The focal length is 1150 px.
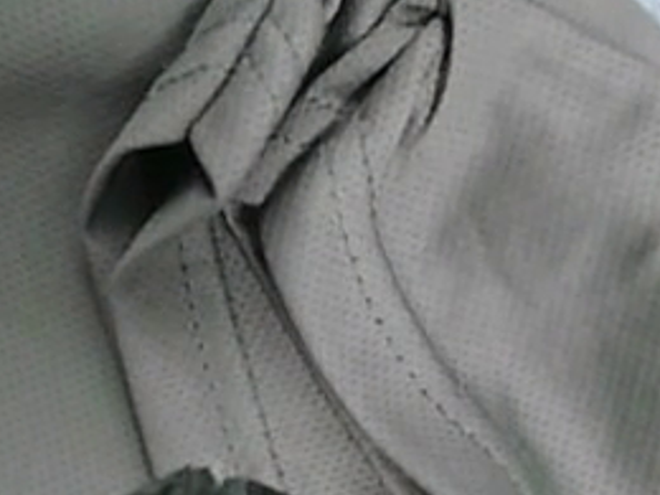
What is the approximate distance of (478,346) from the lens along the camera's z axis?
0.156m

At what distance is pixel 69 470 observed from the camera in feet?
0.494

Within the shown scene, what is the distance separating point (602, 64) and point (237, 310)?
2.39 inches

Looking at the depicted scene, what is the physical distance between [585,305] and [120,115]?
0.224 feet

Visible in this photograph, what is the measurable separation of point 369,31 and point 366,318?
1.57 inches

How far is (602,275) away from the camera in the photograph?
159 millimetres

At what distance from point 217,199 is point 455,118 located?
0.038 meters

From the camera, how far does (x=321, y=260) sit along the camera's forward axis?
148mm

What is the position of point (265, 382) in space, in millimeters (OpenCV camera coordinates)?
(-8, 18, 150)

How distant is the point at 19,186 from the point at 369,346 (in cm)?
5.1

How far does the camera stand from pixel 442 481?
148mm

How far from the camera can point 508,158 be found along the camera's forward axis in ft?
0.525

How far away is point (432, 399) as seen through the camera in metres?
0.149

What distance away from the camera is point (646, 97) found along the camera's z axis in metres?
0.160

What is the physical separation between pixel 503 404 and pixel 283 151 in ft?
0.148

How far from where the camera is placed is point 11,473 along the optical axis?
151 millimetres

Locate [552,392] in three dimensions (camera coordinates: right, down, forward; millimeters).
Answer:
(31, 20, 158)

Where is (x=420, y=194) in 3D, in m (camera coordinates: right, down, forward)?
(0.012, -0.007, 0.158)
